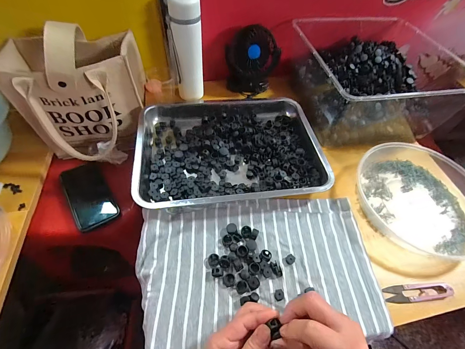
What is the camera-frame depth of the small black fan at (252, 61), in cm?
57.7
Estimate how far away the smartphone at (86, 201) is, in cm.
51.5
